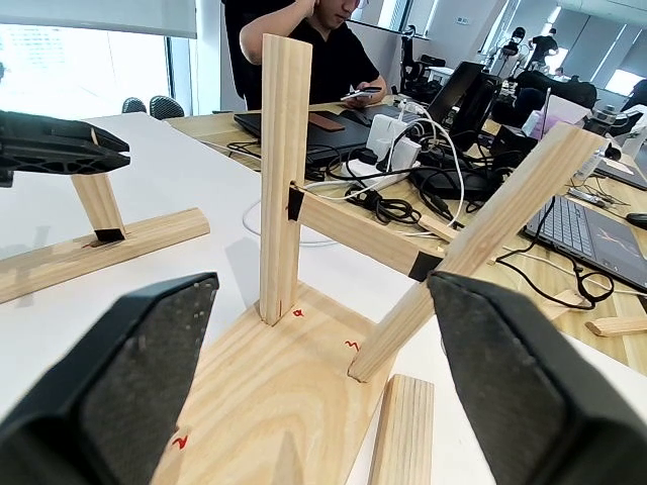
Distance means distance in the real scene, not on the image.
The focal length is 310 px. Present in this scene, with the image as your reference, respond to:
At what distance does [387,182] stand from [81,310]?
534mm

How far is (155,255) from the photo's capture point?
0.344 m

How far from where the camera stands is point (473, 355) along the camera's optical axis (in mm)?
75

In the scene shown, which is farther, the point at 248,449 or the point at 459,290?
the point at 248,449

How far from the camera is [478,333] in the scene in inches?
2.85

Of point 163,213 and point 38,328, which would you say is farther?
point 163,213

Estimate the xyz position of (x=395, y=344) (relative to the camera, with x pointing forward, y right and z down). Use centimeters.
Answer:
(22.1, 5.2, 6.0)

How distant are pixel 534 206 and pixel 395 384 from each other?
6.65 inches

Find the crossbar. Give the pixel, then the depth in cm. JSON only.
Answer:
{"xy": [101, 207], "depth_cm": 28.4}

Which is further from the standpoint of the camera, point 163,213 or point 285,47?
point 163,213

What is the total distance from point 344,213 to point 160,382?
171 mm

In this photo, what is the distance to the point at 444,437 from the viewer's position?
0.830ft

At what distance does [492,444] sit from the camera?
6.7 centimetres

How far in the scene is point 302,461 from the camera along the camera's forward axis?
0.196 meters

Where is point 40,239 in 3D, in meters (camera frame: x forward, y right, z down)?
(0.325, -0.300, -0.022)

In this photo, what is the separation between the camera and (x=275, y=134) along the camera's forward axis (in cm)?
20.1

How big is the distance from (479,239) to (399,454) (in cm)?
15.6

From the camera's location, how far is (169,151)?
0.543m
